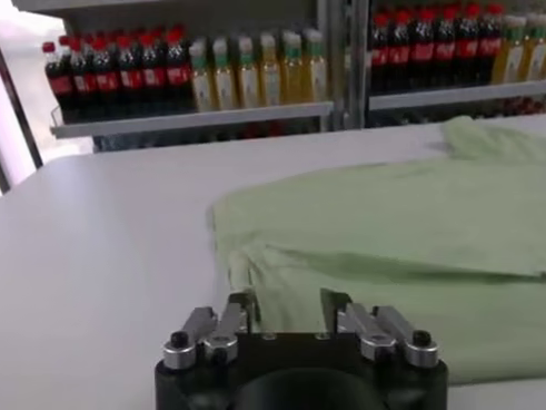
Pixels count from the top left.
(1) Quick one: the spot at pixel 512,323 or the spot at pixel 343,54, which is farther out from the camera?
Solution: Of the two, the spot at pixel 343,54 and the spot at pixel 512,323, the farther is the spot at pixel 343,54.
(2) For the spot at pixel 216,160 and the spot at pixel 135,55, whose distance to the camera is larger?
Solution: Between the spot at pixel 216,160 and the spot at pixel 135,55, the more distant from the lens is the spot at pixel 135,55.
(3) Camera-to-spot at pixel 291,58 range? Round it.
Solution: The distance from the camera to the spot at pixel 291,58 is 112 cm.
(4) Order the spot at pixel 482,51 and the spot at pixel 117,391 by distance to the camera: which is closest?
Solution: Of the spot at pixel 117,391 and the spot at pixel 482,51, the one nearer the lens is the spot at pixel 117,391.
